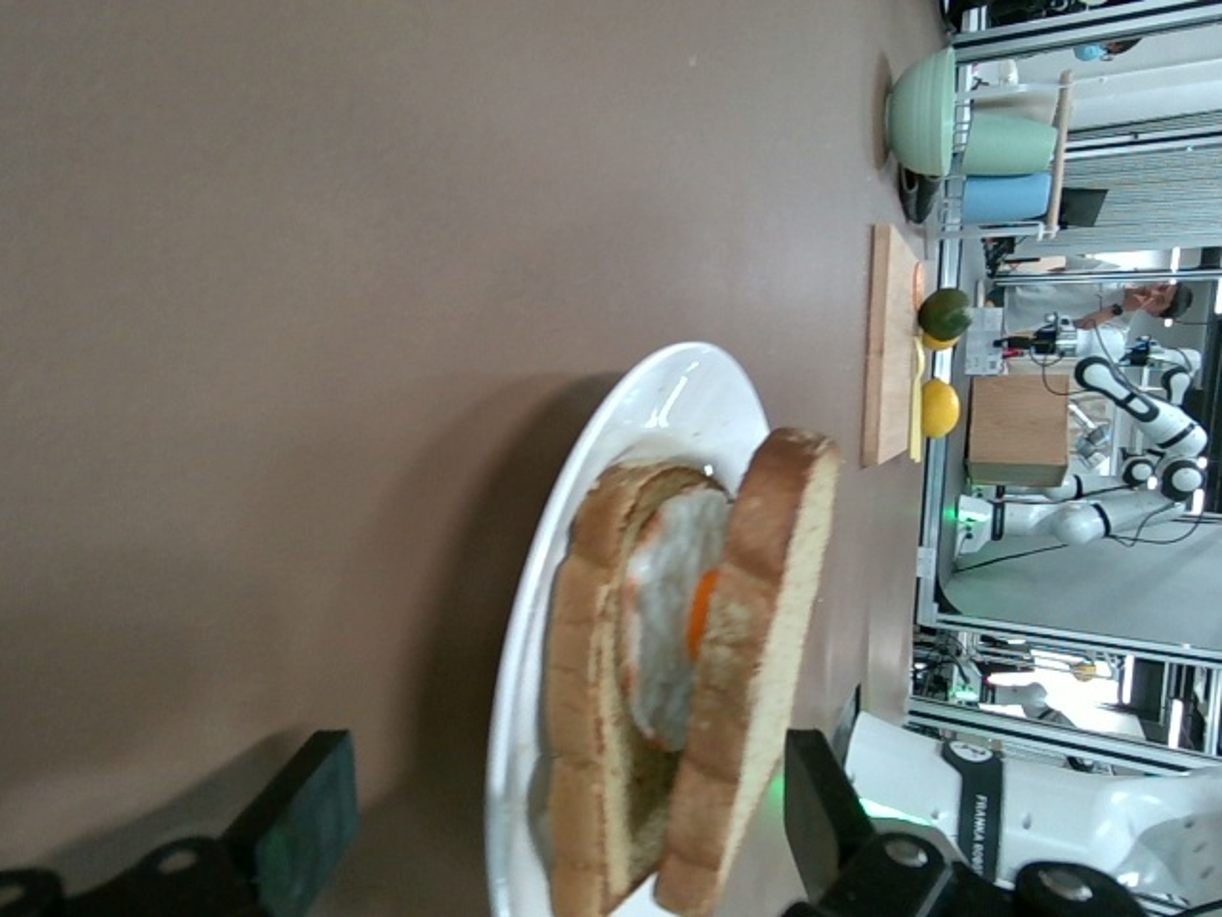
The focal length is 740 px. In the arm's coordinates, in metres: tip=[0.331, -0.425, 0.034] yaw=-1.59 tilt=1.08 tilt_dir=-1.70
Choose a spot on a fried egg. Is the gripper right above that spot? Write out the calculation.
Fried egg: at (669, 612)
Spot straight below the gripper: (417, 702)
Error right in the image ≈ 0.079 m
Error up in the image ≈ 0.002 m
Image right, in the arm's axes = (cos(yaw), sin(yaw)) = (cos(-1.59), sin(-1.59)) = (-0.019, -1.000)
Image up, in the arm's axes = (-sin(yaw), cos(yaw)) = (1.000, -0.019)
Move = error right * image right + error up * image up = 0.079 * (-0.019, -1.000) + 0.002 * (1.000, -0.019) = (0.000, -0.079) m
New position = tip + move = (0.331, -0.425) + (0.000, -0.079) = (0.331, -0.504) m
Length of the move = sqrt(0.000^2 + (-0.079)^2) = 0.079 m
Lined up (within 0.02 m)? 0.079 >= 0.02, so no
